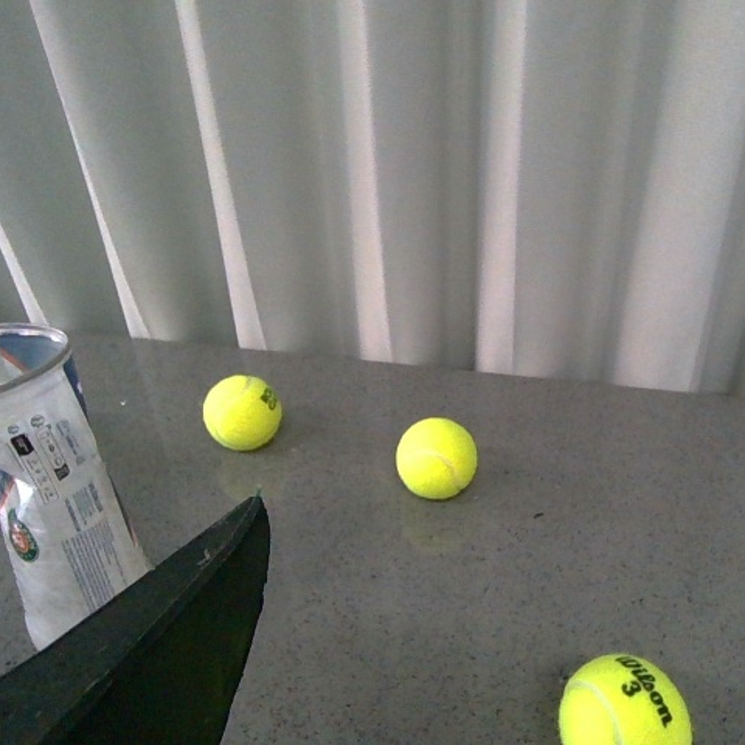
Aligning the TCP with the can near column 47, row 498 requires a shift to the left.
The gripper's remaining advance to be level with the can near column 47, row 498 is 15.9 cm.
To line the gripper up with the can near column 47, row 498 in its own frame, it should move 21.8 cm to the left and 13.5 cm down.
